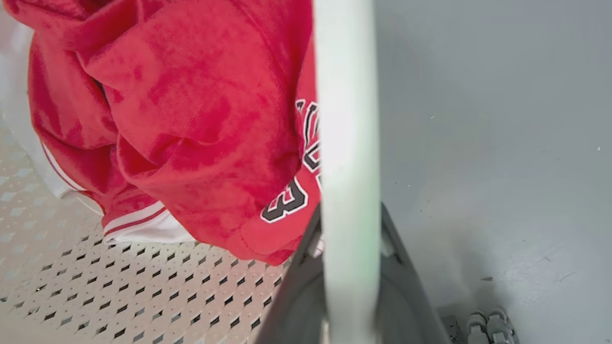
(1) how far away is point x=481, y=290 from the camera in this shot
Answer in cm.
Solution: ~43.9 cm.
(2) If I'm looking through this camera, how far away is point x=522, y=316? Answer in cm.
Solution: ~42.7 cm.
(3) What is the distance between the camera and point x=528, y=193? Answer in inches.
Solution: ~15.7 in.
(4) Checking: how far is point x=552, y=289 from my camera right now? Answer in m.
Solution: ~0.409 m.
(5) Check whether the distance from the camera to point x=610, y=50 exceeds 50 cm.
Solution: No.
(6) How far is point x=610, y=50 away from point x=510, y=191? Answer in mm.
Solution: ~176 mm.
